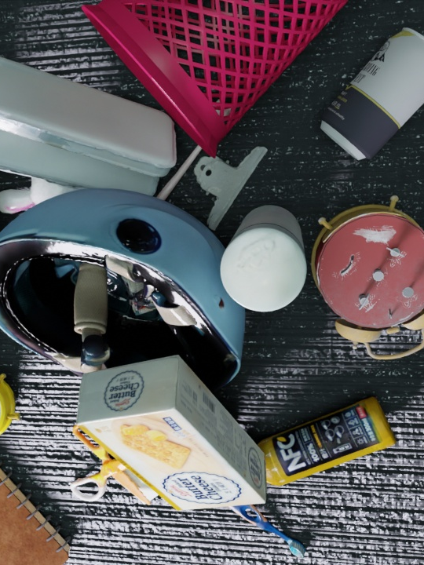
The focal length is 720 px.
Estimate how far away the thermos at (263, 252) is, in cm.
65.1
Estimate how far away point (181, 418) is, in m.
0.673
